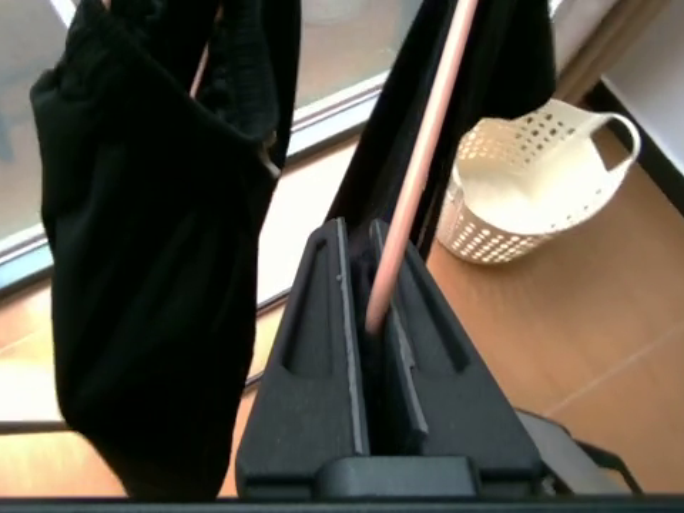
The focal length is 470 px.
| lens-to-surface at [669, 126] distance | 56.9 in |
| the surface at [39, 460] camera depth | 44.2 in |
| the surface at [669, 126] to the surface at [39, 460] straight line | 79.6 in |
